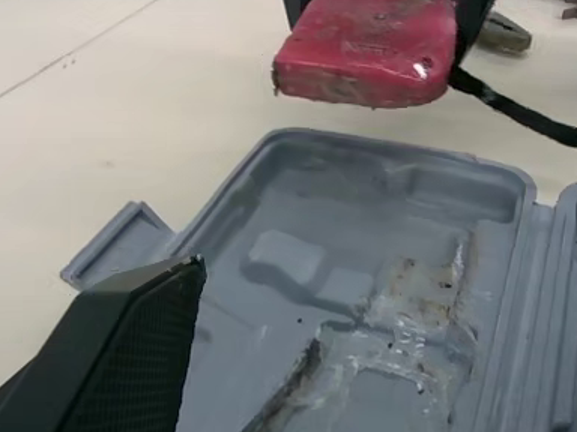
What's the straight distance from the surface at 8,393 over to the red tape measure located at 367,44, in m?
0.166 meters

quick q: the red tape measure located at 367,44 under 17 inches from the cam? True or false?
True

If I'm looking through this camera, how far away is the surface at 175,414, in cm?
9.0 centimeters

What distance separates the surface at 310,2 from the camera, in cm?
22.3 centimeters

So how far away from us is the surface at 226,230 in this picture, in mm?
230 millimeters

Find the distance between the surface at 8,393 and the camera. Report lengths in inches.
2.5 inches

